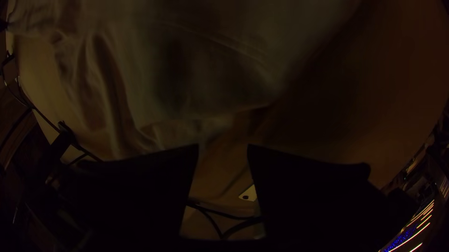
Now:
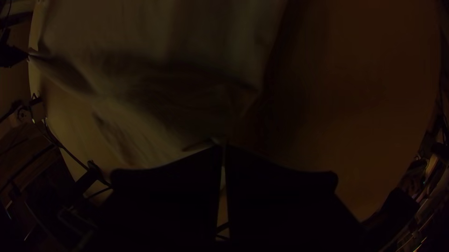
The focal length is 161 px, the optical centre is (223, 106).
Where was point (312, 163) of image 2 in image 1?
[360, 135]
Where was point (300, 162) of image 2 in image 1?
[351, 132]
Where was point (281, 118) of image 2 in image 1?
[356, 71]
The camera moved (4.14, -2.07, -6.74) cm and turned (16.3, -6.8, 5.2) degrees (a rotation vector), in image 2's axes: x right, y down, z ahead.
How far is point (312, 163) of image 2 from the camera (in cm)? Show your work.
In image 1: (360, 135)
Lens distortion: too large to triangulate
Estimated depth ≈ 14.6 cm
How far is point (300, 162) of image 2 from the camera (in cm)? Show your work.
In image 1: (351, 132)
Lens distortion: too large to triangulate
Estimated depth ≈ 14.8 cm
